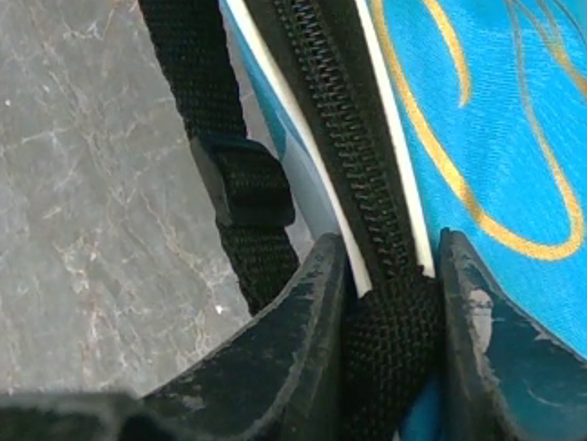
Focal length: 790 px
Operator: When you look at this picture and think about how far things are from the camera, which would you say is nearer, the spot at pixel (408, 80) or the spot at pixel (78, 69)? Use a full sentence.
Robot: Comparing the spot at pixel (408, 80) with the spot at pixel (78, 69), the nearer to the camera is the spot at pixel (408, 80).
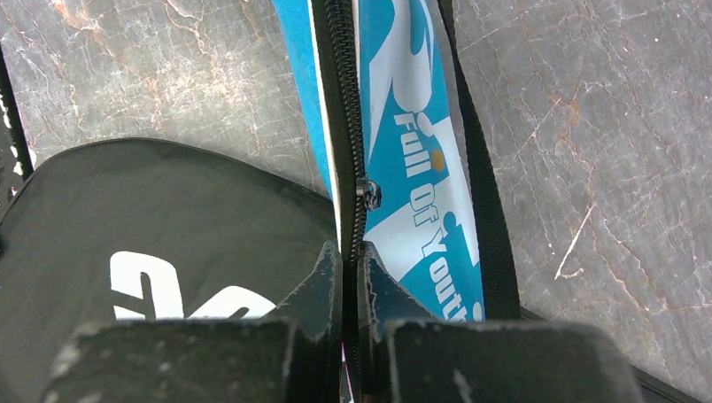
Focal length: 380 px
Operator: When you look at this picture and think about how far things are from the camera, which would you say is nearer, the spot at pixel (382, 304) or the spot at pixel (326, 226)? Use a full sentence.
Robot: Comparing the spot at pixel (382, 304) with the spot at pixel (326, 226), the nearer to the camera is the spot at pixel (382, 304).
